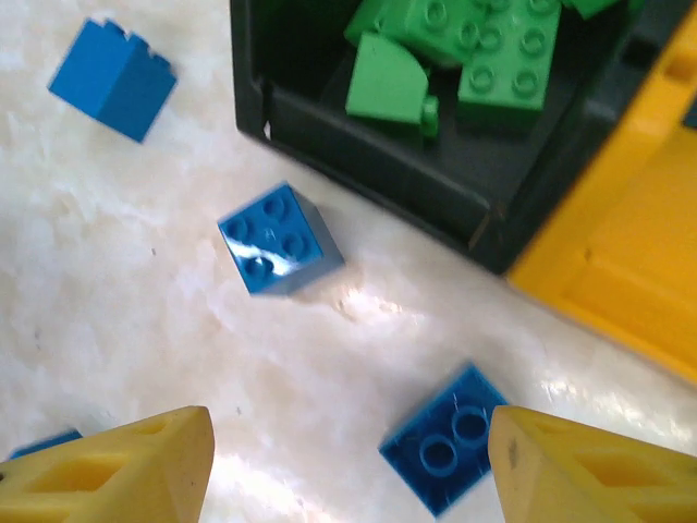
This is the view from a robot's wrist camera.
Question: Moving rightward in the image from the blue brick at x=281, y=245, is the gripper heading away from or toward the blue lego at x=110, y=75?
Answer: Away from.

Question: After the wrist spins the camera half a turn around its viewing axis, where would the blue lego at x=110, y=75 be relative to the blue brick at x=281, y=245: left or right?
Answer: Right.

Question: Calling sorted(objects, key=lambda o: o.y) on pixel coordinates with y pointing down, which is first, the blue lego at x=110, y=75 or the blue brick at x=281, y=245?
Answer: The blue lego.

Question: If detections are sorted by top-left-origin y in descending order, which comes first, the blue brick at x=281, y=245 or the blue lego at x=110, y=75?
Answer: The blue brick.

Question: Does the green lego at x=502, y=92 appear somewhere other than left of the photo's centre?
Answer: Yes.

